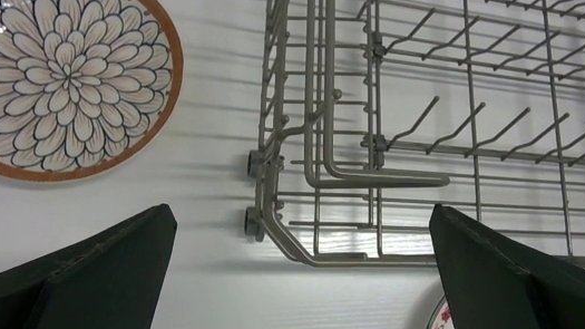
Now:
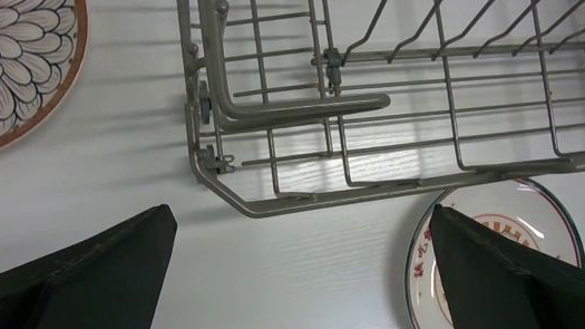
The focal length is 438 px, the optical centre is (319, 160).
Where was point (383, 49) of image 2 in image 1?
[423, 142]
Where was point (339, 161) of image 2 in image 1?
[372, 234]
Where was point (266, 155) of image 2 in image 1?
[309, 219]
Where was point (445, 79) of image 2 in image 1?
[474, 175]
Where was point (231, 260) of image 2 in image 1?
[261, 312]
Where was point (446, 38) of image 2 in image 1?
[478, 140]
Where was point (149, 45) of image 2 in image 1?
[224, 109]
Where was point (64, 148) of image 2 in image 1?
[135, 186]
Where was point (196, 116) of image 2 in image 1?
[254, 176]
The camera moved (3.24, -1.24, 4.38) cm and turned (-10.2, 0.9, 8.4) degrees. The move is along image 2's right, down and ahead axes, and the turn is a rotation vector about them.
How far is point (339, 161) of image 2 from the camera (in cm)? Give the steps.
Match in image 1: (372, 234)
Lens distortion: small
Corrected for the turn = (372, 234) rotated by (10.2, -0.9, -8.4) degrees = (369, 148)
Shift in x = 369 - 339 = 30 px
Pixels from centre = 369 - 319 = 50 px
Depth = (focal length * move right - pixels from centre * move ahead) / shift = (438 * 3.24 - 50 * 4.38) / 30 = (1419.12 - 219) / 30 = 1200.12 / 30 = 40.0 cm
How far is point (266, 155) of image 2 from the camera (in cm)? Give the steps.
Match in image 1: (309, 219)
Lens distortion: small
Corrected for the turn = (309, 219) rotated by (10.2, -0.9, -8.4) degrees = (305, 142)
Shift in x = 305 - 266 = 39 px
Pixels from centre = 305 - 319 = -14 px
Depth = (focal length * move right - pixels from centre * move ahead) / shift = (438 * 3.24 - (-14) * 4.38) / 39 = (1419.12 - (-61.32)) / 39 = 1480.44 / 39 = 38.0 cm
